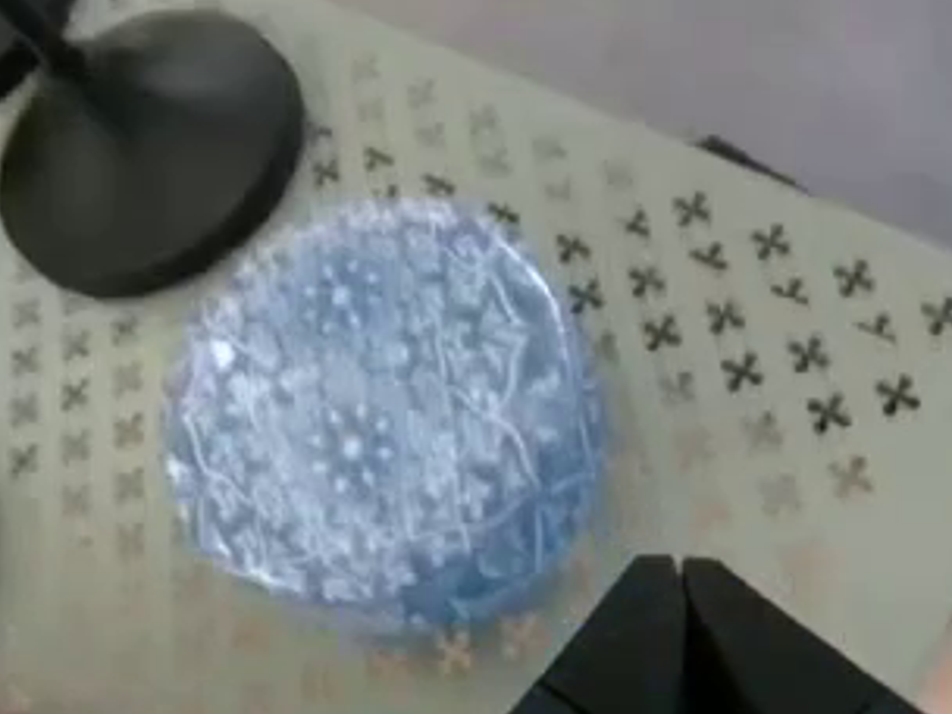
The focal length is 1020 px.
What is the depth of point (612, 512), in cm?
16.2
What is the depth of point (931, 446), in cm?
15.7
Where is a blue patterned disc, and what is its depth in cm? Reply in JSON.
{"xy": [399, 452], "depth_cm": 14.5}
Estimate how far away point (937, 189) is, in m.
1.271
